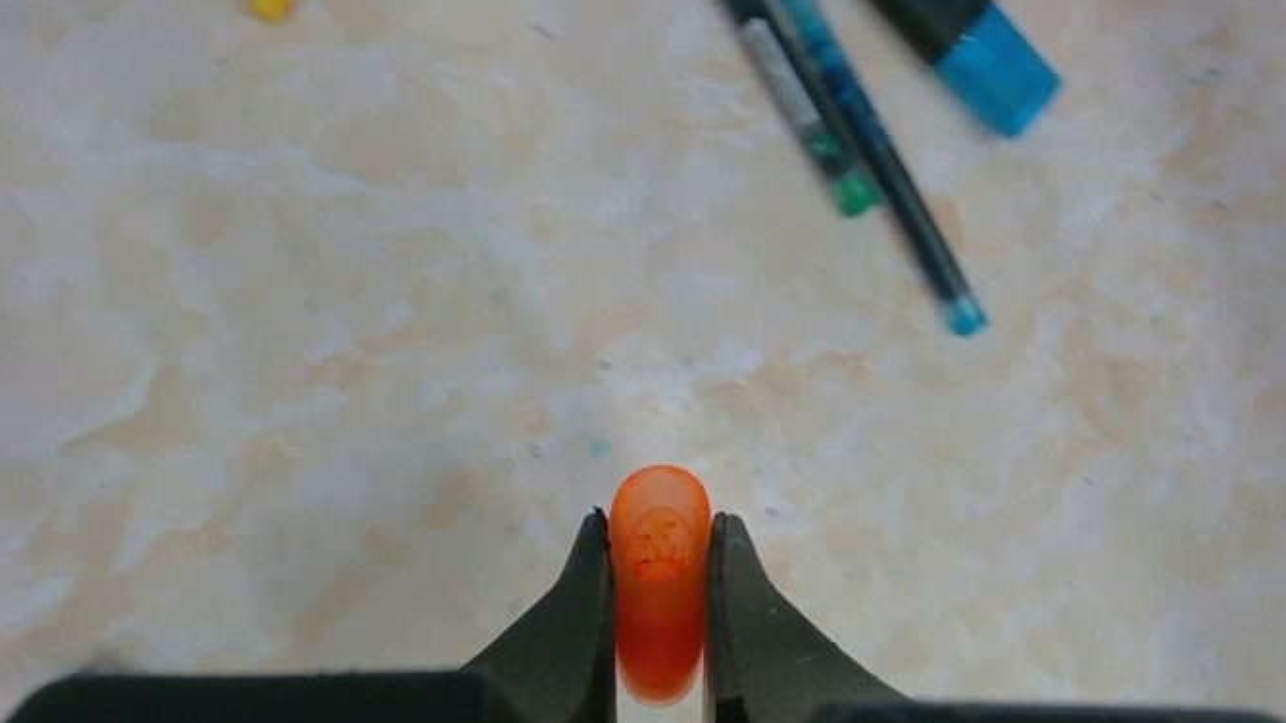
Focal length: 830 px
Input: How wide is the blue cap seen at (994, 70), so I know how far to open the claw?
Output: 32 mm.
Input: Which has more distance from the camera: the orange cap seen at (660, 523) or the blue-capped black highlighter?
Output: The blue-capped black highlighter.
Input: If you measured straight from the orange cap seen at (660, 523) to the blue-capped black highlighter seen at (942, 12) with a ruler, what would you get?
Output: 183 mm.
